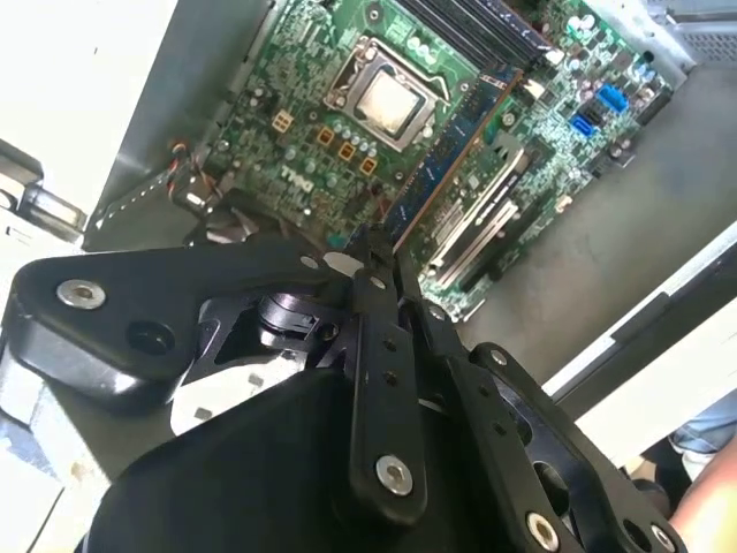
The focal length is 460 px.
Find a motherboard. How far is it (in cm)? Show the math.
Pixel: (462, 184)
Edge pixels: (273, 24), (576, 193)
Apparent size = sqrt((576 - 273)^2 + (193 - 24)^2) = 347 px
True size ≈ 24.8 cm
Depth = focal length * true size / apparent size = 460 * 24.8 / 347 = 32.9 cm
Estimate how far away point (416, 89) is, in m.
0.308
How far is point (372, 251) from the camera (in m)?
0.143
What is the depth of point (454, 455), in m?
0.080
